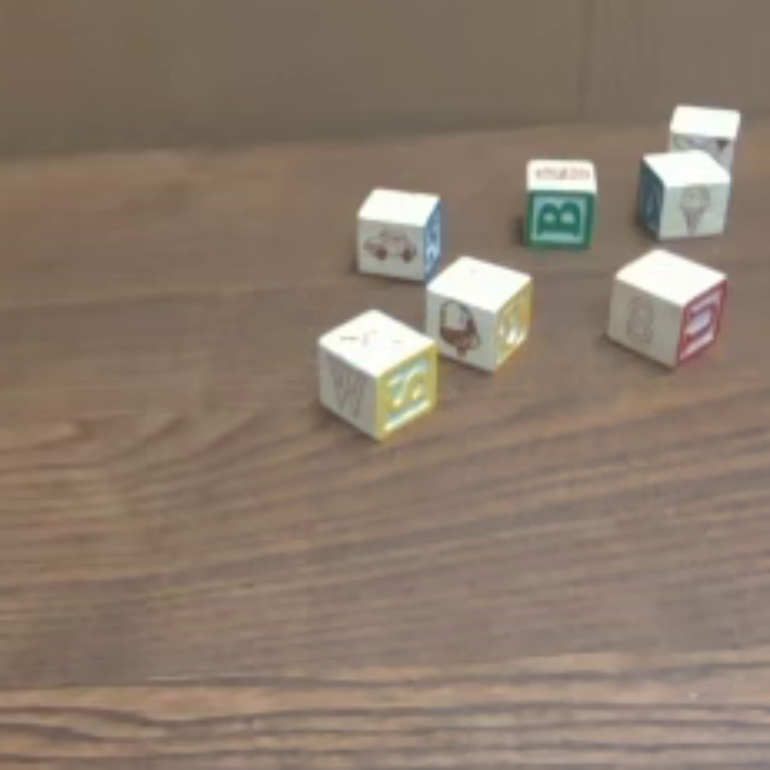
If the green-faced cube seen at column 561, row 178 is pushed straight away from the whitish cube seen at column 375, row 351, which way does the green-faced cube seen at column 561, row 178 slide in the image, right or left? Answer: Right
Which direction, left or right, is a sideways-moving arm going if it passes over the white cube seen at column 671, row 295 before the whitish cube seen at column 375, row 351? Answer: Left
